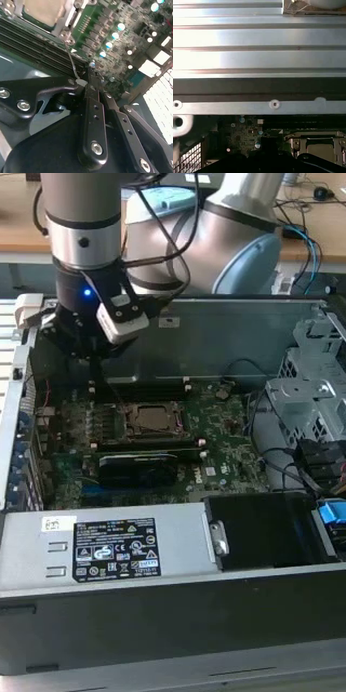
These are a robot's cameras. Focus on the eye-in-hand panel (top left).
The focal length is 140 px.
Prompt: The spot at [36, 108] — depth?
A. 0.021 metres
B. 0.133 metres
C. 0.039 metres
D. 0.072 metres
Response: D. 0.072 metres

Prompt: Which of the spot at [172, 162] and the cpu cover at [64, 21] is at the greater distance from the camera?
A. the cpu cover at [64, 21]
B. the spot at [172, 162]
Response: A. the cpu cover at [64, 21]

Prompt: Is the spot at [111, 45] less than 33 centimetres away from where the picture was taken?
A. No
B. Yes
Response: B. Yes

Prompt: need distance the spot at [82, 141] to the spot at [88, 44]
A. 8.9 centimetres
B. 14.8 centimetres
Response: B. 14.8 centimetres

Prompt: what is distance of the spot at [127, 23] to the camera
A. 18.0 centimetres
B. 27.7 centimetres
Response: A. 18.0 centimetres

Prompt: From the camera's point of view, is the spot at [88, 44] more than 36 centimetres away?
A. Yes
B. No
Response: B. No

